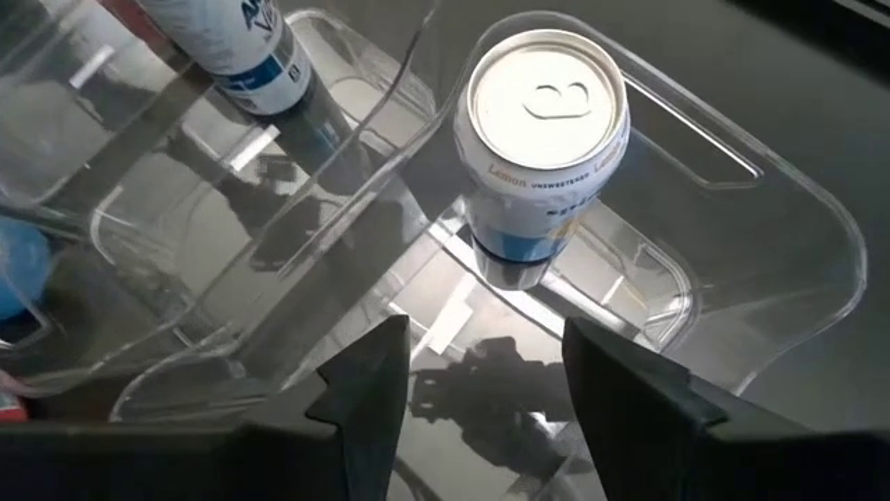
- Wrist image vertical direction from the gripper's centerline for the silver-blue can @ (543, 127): up
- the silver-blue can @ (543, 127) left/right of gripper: right
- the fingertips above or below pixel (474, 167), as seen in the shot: below
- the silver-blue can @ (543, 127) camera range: 6.2 inches
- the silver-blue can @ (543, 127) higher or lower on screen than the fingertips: higher
